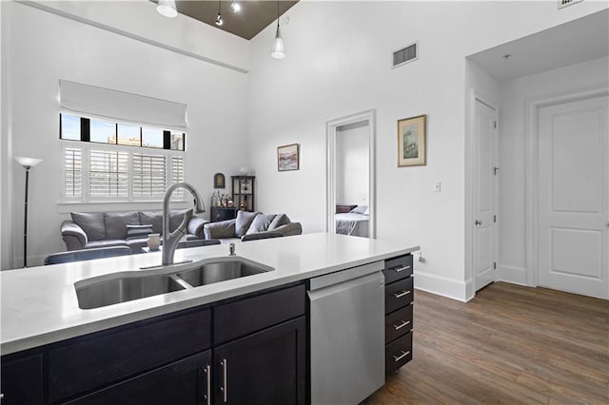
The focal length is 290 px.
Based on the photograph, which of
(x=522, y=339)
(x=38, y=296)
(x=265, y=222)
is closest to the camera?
(x=38, y=296)

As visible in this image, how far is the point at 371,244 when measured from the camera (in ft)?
6.63

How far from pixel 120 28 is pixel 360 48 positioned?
14.2ft

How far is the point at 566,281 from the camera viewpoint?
3541 millimetres

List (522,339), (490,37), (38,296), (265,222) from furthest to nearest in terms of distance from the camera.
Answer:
(265,222), (490,37), (522,339), (38,296)

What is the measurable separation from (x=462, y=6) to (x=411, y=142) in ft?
5.15

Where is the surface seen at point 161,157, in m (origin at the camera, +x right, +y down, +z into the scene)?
(-2.93, -0.92, 5.98)

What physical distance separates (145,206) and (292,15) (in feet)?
15.5

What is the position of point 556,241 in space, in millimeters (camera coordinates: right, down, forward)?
(3117, 477, 3623)

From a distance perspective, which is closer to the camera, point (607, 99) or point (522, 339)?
point (522, 339)

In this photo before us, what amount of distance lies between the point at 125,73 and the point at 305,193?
407cm

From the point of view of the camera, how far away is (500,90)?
3.98m

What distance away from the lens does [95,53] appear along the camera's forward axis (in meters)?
5.18

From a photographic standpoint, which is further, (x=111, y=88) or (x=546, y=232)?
(x=111, y=88)

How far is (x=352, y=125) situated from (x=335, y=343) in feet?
22.1

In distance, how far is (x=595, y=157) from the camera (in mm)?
3320

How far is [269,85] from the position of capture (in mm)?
6410

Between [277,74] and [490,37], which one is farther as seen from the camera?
[277,74]

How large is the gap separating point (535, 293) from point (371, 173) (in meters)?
2.47

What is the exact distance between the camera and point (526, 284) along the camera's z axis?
380 centimetres

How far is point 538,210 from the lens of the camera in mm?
3752

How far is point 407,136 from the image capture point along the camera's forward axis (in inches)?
151

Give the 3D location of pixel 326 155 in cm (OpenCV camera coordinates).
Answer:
(39, -82, 508)
